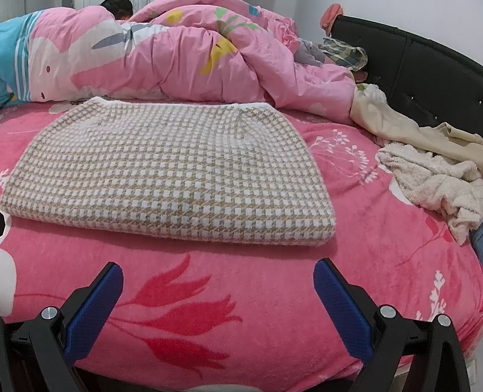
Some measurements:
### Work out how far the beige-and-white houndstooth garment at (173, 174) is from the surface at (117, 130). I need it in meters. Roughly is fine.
0.14 m

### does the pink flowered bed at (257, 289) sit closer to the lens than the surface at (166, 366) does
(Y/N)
N

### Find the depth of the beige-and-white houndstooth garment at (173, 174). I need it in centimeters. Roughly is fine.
26 cm

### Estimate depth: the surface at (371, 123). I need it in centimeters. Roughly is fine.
55 cm

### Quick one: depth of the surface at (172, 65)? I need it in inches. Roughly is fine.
19 in

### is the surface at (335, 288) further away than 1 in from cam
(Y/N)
Y

